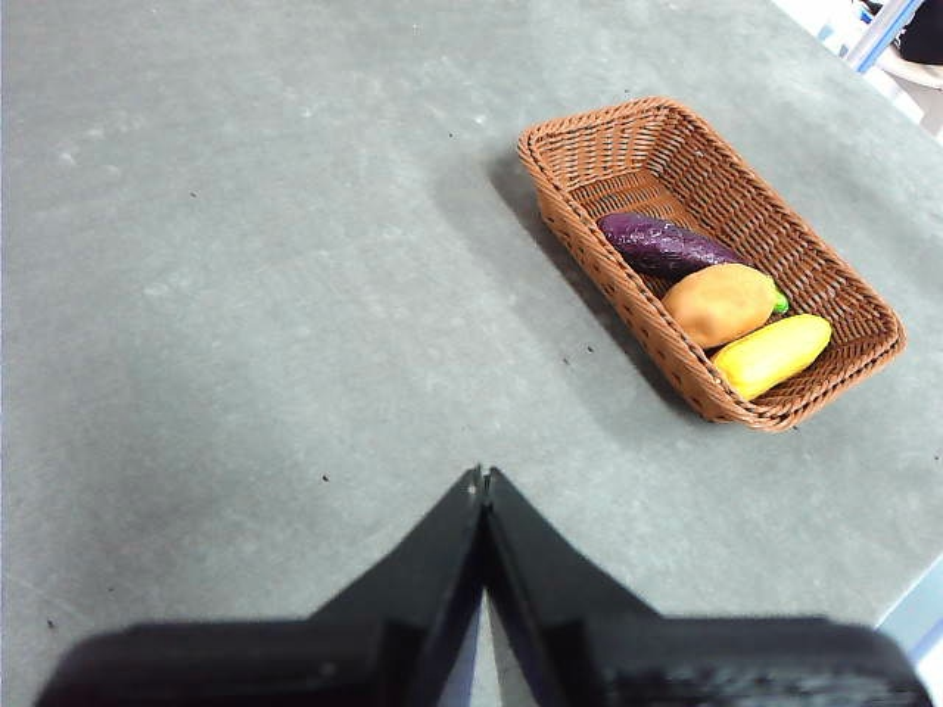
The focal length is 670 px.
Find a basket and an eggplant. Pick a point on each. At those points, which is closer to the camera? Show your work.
Basket: at (590, 155), depth ≈ 57.8 cm
Eggplant: at (663, 243), depth ≈ 51.6 cm
Compare the depths: 51.6 < 57.8
Closer: eggplant
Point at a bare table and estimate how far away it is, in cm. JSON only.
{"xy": [267, 265], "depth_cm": 46.9}
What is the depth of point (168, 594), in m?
0.339
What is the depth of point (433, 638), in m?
0.079
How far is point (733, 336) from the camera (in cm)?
47.7
